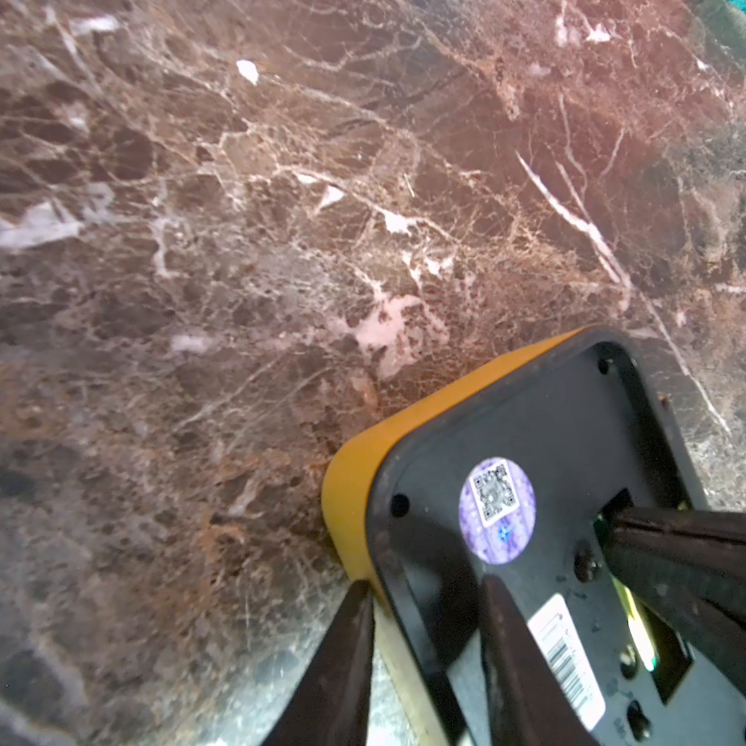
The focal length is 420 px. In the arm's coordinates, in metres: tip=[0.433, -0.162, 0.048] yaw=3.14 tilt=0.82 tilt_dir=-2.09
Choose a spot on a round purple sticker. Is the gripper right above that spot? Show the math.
Round purple sticker: pixel (498, 506)
Spot straight below the gripper: (423, 598)
Gap right in the image ≈ 0.017 m
Gap up in the image ≈ 0.018 m
Image right, in the arm's axes = (cos(yaw), sin(yaw)) = (cos(3.14), sin(3.14)) = (-1.000, 0.002)
Image up, in the arm's axes = (-sin(yaw), cos(yaw)) = (-0.002, -1.000)
Move = gap right * image right + gap up * image up = 0.017 * (-1.000, 0.002) + 0.018 * (-0.002, -1.000) = (-0.017, -0.018) m
Goal = tip + move = (0.433, -0.162) + (-0.017, -0.018) = (0.416, -0.180) m
Distance to move = sqrt((-0.017)^2 + (-0.018)^2) = 0.025 m
Lined up (within 0.02 m)? 0.025 >= 0.02, so no
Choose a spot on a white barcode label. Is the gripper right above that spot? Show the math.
White barcode label: pixel (552, 628)
Spot straight below the gripper: (423, 598)
Gap right in the image ≈ 0.034 m
Gap up in the image ≈ -0.010 m
Image right, in the arm's axes = (cos(yaw), sin(yaw)) = (cos(3.14), sin(3.14)) = (-1.000, 0.002)
Image up, in the arm's axes = (-sin(yaw), cos(yaw)) = (-0.002, -1.000)
Move = gap right * image right + gap up * image up = 0.034 * (-1.000, 0.002) + (-0.010) * (-0.002, -1.000) = (-0.034, 0.010) m
Goal = tip + move = (0.433, -0.162) + (-0.034, 0.010) = (0.399, -0.152) m
Distance to move = sqrt((-0.034)^2 + 0.010^2) = 0.035 m
Lined up (within 0.02 m)? 0.035 >= 0.02, so no
